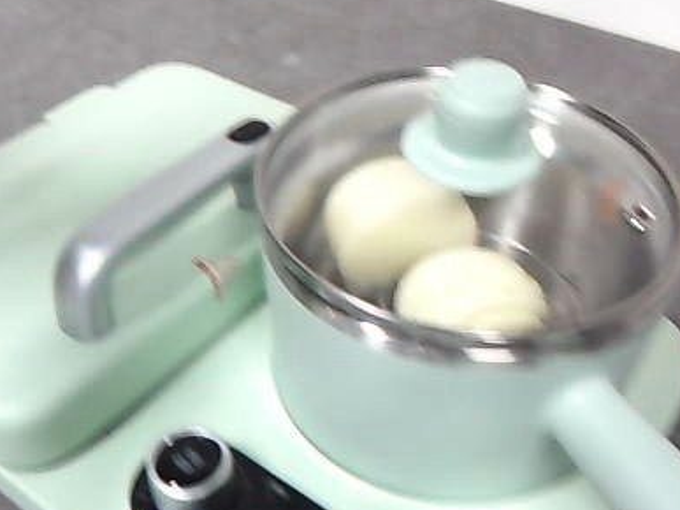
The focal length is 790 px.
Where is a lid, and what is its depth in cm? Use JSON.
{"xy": [559, 190], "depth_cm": 33.3}
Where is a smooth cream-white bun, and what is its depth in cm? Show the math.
Location: (464, 289)
Edges: (400, 284), (544, 294)
Span in the image = √((544 − 400)² + (294 − 284)²) = 144 px
Physical span ≈ 5.5 cm
Distance = focal length × physical span / span in the image = 790 × 5.5 / 144 = 30.2 cm
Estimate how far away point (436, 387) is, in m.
0.264
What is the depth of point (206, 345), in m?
0.369
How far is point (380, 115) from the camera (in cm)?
34.6
